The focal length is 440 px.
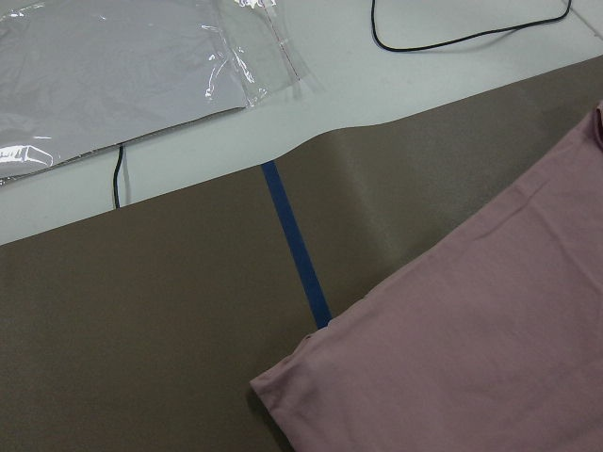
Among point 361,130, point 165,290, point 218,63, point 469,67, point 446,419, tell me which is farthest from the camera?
point 218,63

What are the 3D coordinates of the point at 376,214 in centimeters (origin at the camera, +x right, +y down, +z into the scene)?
(4.9, -1.0, 29.1)

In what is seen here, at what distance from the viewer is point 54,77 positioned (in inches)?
21.08

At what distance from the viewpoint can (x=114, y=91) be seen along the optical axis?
1.690ft

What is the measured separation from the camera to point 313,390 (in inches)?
9.54

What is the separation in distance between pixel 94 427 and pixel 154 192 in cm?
25.2

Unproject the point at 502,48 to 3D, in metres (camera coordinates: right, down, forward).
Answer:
(0.230, -0.207, 0.502)

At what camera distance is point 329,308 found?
264 millimetres

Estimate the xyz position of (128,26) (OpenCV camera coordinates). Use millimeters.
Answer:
(-226, -263, 570)

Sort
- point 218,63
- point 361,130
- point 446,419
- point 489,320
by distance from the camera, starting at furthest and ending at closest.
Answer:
point 218,63 > point 361,130 > point 489,320 > point 446,419

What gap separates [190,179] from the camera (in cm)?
44.9

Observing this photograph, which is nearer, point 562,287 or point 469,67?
point 562,287

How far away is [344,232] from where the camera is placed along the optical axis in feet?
0.941

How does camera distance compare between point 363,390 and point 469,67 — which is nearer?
point 363,390

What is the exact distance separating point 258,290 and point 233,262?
0.087 ft

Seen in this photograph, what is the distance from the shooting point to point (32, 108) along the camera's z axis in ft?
1.685

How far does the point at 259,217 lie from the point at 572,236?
0.653 ft

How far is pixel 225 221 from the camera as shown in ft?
0.983

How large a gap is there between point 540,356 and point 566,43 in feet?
1.370

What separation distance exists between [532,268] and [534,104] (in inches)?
5.32

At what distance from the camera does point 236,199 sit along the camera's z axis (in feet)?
1.009

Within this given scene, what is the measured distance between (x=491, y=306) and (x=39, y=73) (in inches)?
22.55

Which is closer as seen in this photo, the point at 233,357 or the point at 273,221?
the point at 233,357
